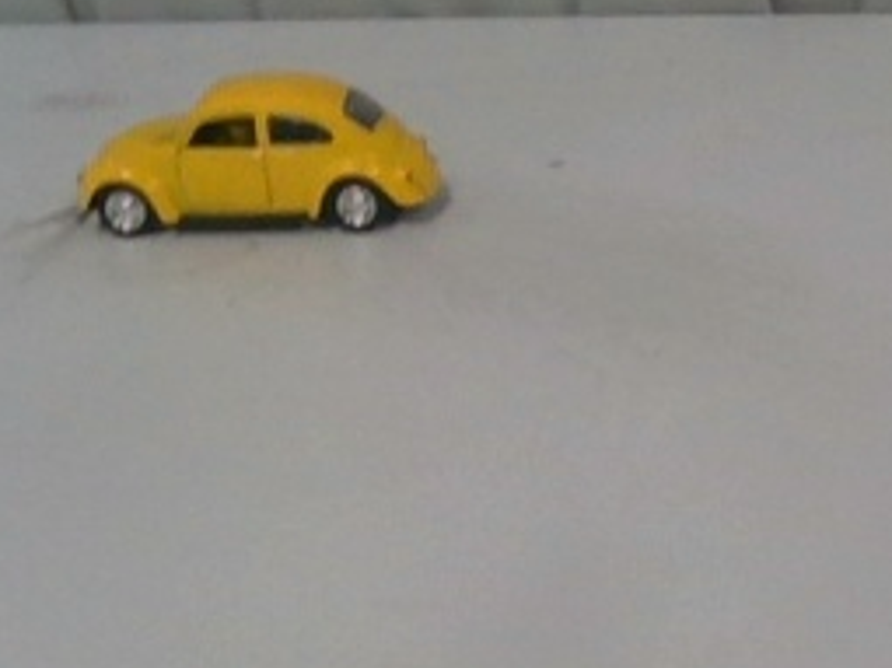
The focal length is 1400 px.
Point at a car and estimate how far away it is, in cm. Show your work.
Pixel: (306, 148)
Edge pixels: (94, 158), (426, 148)
Size in pixels = √((426 − 94)² + (158 − 148)²) = 332 px
Actual size ≈ 11.5 cm
Depth = focal length × actual size ÷ size in pixels = 1400 × 11.5 ÷ 332 = 48.5 cm
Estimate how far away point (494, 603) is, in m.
0.315
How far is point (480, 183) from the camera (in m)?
0.524
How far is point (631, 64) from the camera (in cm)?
62.6
